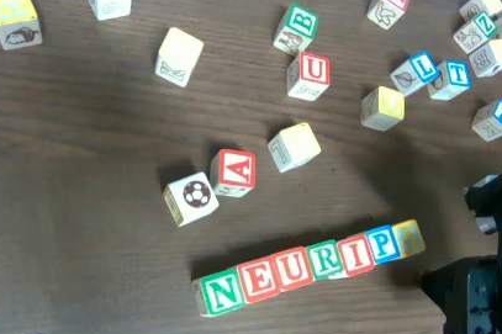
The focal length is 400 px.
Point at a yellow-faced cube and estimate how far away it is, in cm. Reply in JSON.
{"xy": [382, 102], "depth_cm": 38.5}
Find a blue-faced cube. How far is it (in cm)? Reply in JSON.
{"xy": [452, 83], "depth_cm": 42.4}
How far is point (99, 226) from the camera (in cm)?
30.5
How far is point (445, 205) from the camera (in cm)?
42.4
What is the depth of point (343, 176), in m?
0.39
